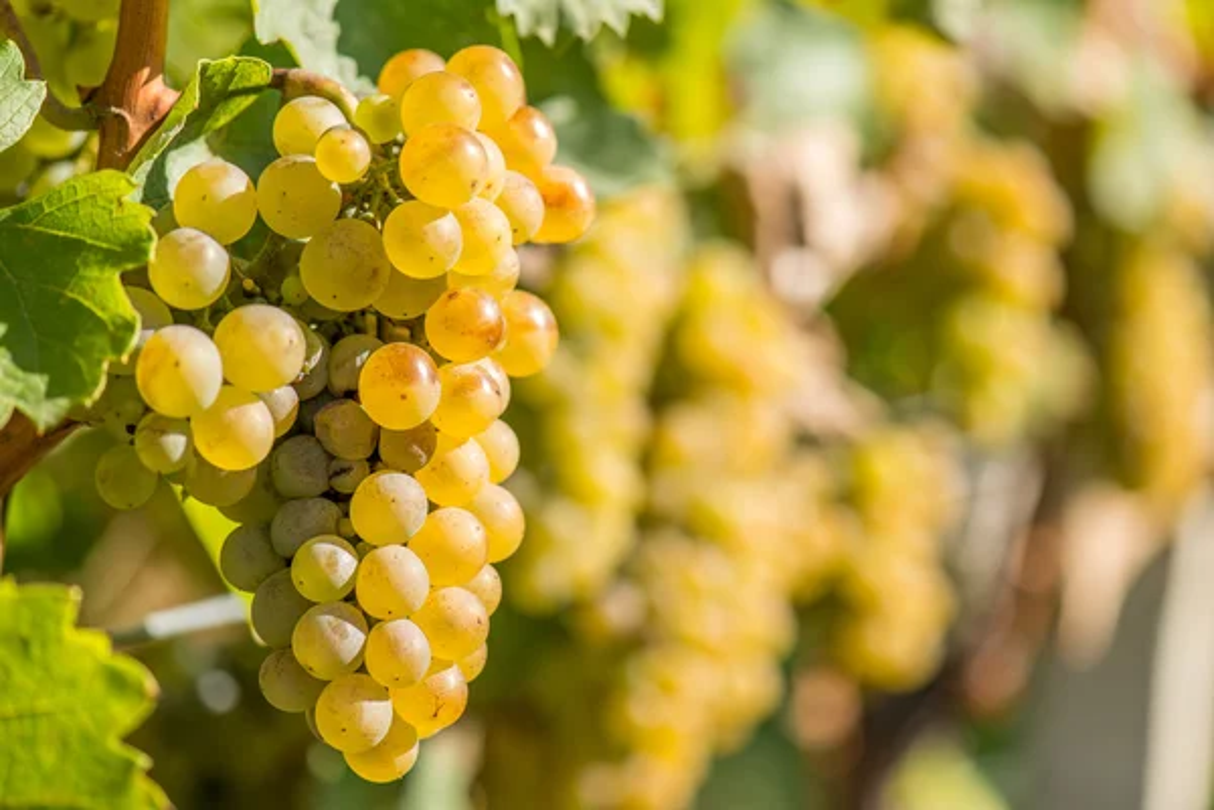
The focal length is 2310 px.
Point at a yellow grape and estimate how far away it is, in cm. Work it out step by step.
Pixel: (344, 266)
Edge pixels: (324, 304), (367, 223)
Apparent size = √((367 - 324)² + (304 - 223)²) = 92 px
True size ≈ 1.6 cm
Distance from the camera = focal length · true size / apparent size = 2310 · 1.6 / 92 = 40.2 cm
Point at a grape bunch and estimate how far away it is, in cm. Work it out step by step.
Pixel: (357, 387)
Edge pixels: (320, 734), (393, 59)
Apparent size = √((393 - 320)² + (734 - 59)²) = 679 px
True size ≈ 11.9 cm
Distance from the camera = focal length · true size / apparent size = 2310 · 11.9 / 679 = 40.5 cm
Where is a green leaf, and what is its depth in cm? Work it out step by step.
Pixel: (197, 122)
Edge pixels: (142, 199), (251, 59)
Apparent size = √((251 - 142)² + (199 - 59)²) = 177 px
True size ≈ 3.3 cm
Distance from the camera = focal length · true size / apparent size = 2310 · 3.3 / 177 = 43.1 cm
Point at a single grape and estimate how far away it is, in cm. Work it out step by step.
Pixel: (179, 371)
Edge pixels: (179, 418), (181, 327)
Apparent size = √((181 - 179)² + (418 - 327)²) = 91 px
True size ≈ 1.5 cm
Distance from the camera = focal length · true size / apparent size = 2310 · 1.5 / 91 = 38.1 cm
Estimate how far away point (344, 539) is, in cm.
40.8
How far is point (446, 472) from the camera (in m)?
0.42
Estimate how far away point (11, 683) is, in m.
0.41
